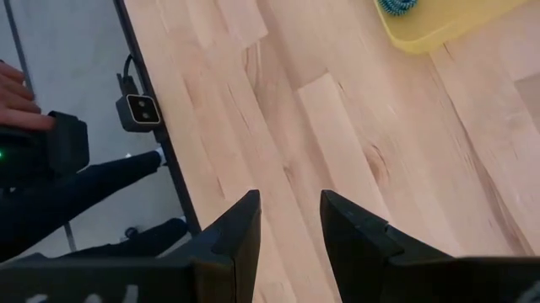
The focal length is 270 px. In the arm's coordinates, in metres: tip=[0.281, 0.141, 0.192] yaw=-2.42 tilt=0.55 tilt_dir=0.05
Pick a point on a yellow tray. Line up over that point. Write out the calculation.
Yellow tray: pixel (440, 19)
Going straight down, the gripper lands at: (361, 166)
Gap right in the image ≈ 0.072 m
Gap up in the image ≈ 0.145 m
Image right, in the arm's axes = (cos(yaw), sin(yaw)) = (cos(-2.42), sin(-2.42)) = (-0.751, -0.661)
Image up, in the arm's axes = (-sin(yaw), cos(yaw)) = (0.661, -0.751)
Move = gap right · image right + gap up · image up = 0.072 · (-0.751, -0.661) + 0.145 · (0.661, -0.751) = (0.042, -0.156) m
New position = tip + move = (0.281, 0.141) + (0.042, -0.156) = (0.323, -0.015) m
Length of the move = √(0.042² + (-0.156)²) = 0.162 m
Lined up before the move (within 0.02 m)? 0.162 ≥ 0.02, so no
